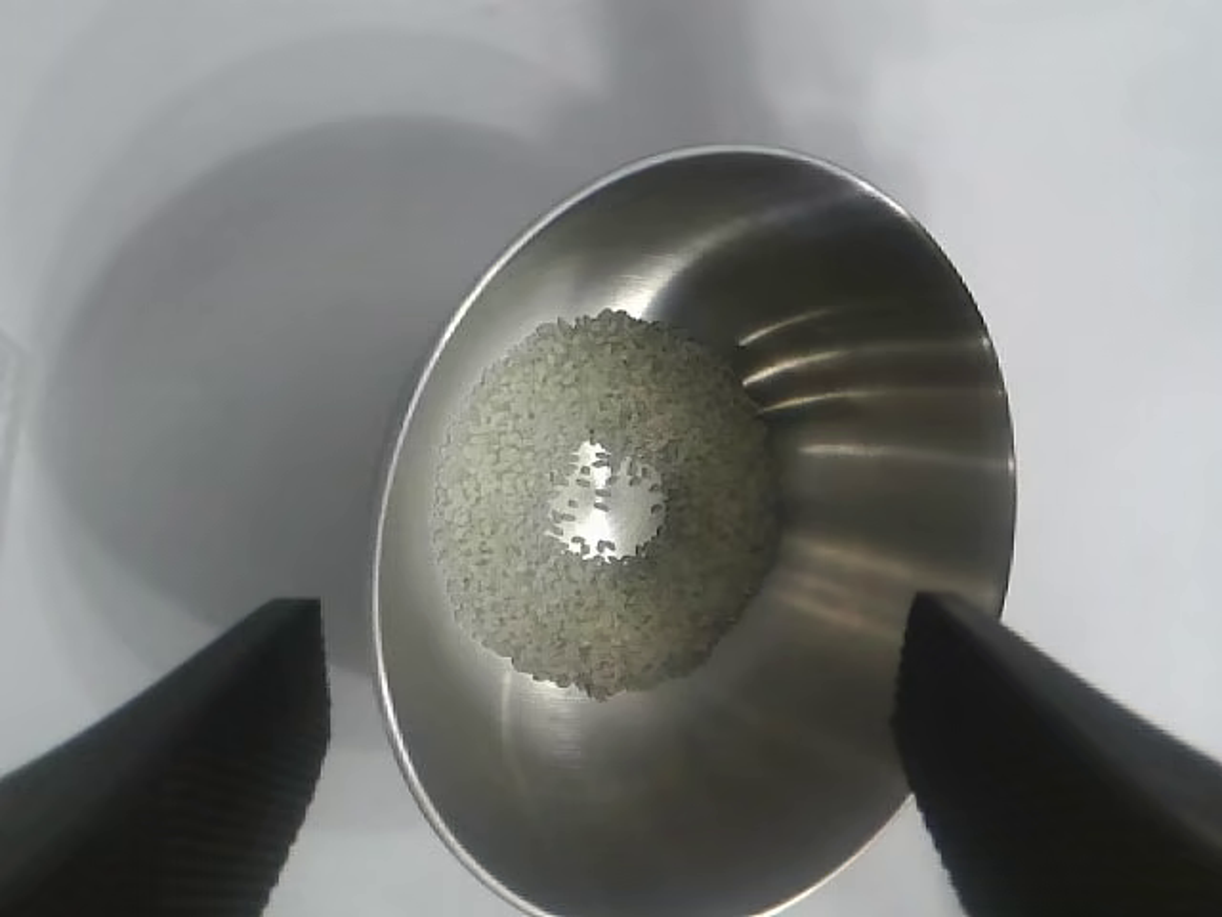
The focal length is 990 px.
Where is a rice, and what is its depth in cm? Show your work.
Position in the image: (604, 501)
Edge pixels: (507, 655), (704, 350)
Apparent size = √((704 - 507)² + (655 - 350)²) = 363 px
Actual size ≈ 12.4 cm
Depth = focal length · actual size / apparent size = 990 · 12.4 / 363 = 33.8 cm
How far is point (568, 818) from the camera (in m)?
0.29
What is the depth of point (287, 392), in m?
0.30
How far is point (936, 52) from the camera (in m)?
0.43
